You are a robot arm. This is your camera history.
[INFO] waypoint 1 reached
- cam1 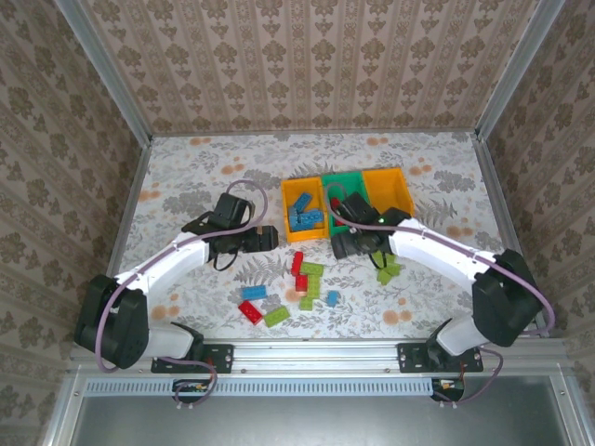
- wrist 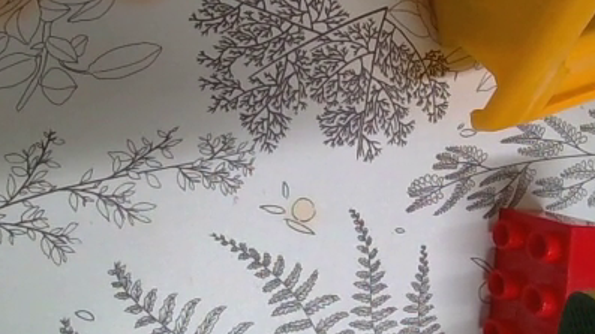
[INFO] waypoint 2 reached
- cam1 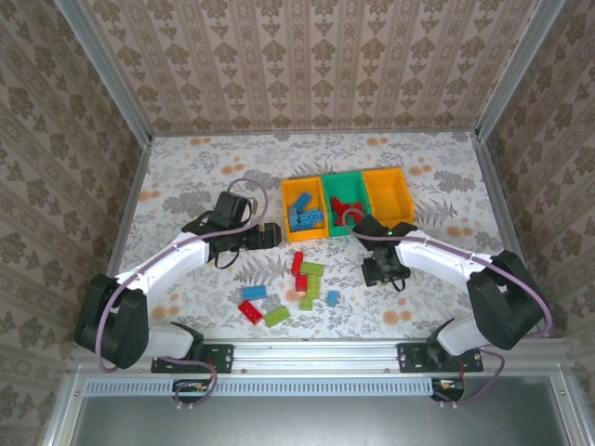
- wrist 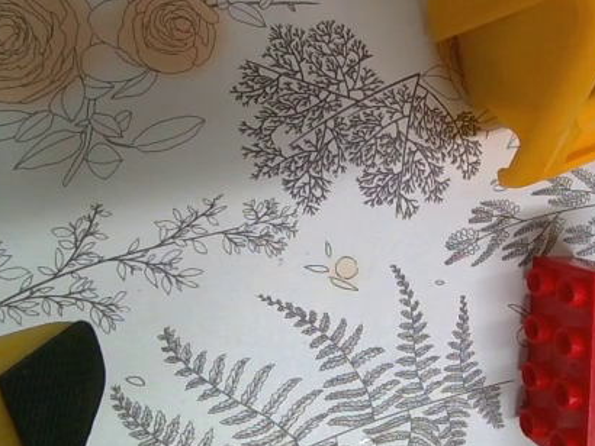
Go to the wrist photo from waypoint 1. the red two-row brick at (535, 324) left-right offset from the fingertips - 8.0 centimetres right
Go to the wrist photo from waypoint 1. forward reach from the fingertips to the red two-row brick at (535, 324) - 5.9 centimetres
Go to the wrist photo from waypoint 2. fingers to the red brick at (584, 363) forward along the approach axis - 5.7 centimetres
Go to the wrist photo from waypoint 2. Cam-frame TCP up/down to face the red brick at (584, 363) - Down
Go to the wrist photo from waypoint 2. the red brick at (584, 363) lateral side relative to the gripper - Right
